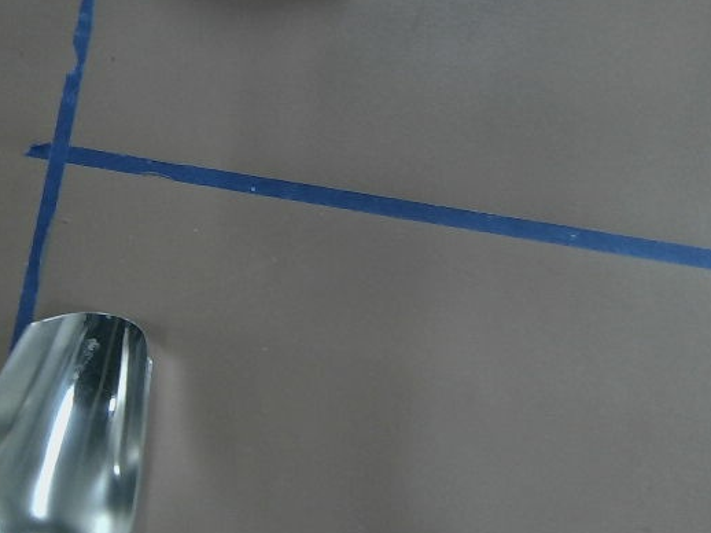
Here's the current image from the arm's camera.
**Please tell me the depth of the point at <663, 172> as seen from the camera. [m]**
0.335 meters.

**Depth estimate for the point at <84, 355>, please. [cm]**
33.2 centimeters.

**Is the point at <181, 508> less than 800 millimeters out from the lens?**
Yes.

